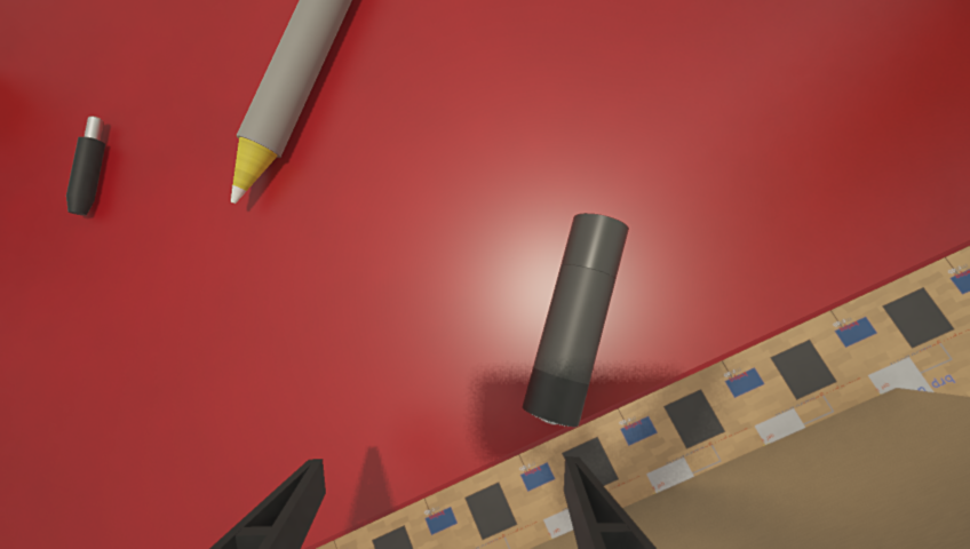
How far does the TCP still need to travel forward to reach the level of the battery?
Answer: Roughly 1.9 centimeters ahead of the tips.
How far does the TCP still need to travel forward to reach the level of the plug?
Answer: Roughly 9.2 centimeters ahead of the tips.
How far does the TCP still need to travel forward to reach the level of the spot at (79, 548)?
Answer: Roughly 3.7 centimeters ahead of the tips.
How far does the TCP still need to travel forward to reach the level of the marker?
Answer: Roughly 7.7 centimeters ahead of the tips.
How far does the TCP still need to travel forward to reach the level of the spot at (831, 79)?
Answer: Roughly 5.1 centimeters ahead of the tips.
How far does the TCP still need to travel forward to reach the level of the spot at (357, 205)?
Answer: Roughly 6.9 centimeters ahead of the tips.
To get my fingers lined up with the battery, which way and how far do I move sideways?
Answer: Looks like 3.9 centimeters to the right.
